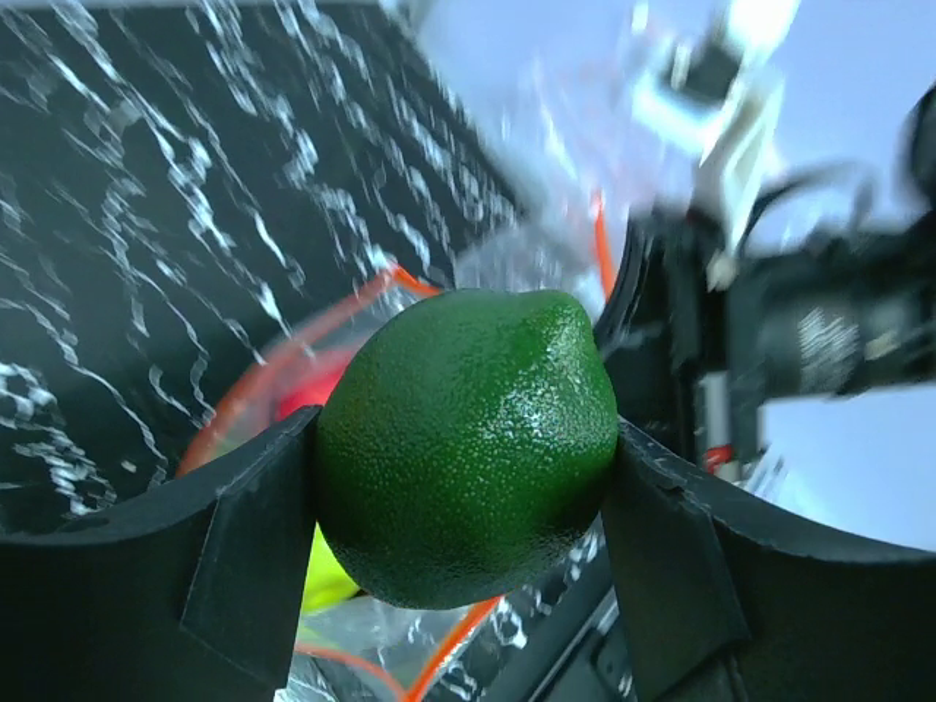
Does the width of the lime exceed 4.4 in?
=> no
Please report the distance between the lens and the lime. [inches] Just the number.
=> 4.1
